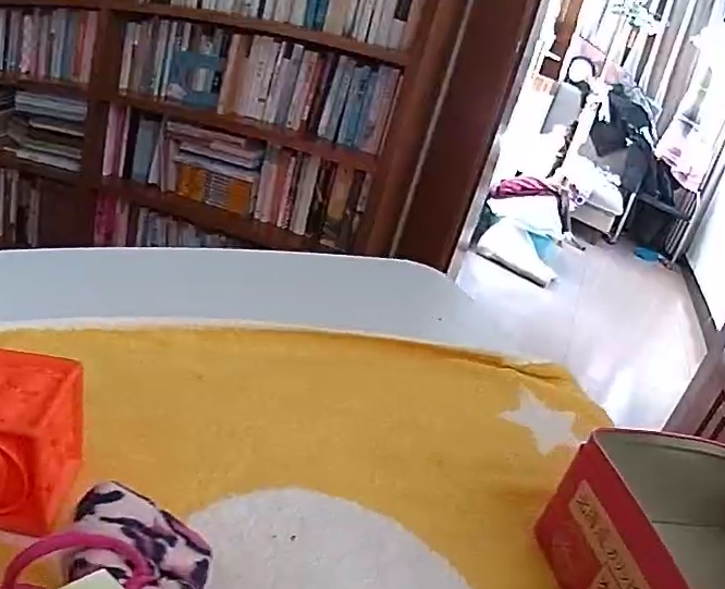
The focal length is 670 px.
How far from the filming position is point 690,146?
3941 millimetres

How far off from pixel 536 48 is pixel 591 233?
2892 millimetres

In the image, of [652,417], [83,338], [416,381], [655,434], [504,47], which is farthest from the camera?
[652,417]

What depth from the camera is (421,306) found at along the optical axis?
1.794ft

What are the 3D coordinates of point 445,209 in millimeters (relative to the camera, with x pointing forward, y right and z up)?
(1675, 207, 219)

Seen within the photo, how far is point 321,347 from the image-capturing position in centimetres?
41.4

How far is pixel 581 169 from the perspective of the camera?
407.2cm

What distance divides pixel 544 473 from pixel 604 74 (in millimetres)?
4779

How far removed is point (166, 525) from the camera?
0.665 feet

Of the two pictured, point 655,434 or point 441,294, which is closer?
point 655,434

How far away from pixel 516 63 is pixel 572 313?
5.344 ft

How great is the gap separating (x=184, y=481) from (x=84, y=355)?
0.378 feet

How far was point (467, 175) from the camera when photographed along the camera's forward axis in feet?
5.343

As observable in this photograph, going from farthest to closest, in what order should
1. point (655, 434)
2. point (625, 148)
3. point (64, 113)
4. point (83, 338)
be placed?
point (625, 148) > point (64, 113) > point (83, 338) > point (655, 434)

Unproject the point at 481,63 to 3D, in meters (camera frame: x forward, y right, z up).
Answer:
(1.521, 0.284, 0.564)

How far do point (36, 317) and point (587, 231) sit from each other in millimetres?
4254

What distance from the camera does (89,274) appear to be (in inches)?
18.32

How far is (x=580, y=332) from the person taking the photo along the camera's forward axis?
272.5cm

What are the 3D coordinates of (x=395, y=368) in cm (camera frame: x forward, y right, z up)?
(41.6, 2.0, -4.6)

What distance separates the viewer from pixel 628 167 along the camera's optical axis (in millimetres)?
4295

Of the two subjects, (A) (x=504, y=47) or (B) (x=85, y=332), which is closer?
(B) (x=85, y=332)

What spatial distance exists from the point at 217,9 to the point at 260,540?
5.089 feet

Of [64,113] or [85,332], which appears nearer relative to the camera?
[85,332]
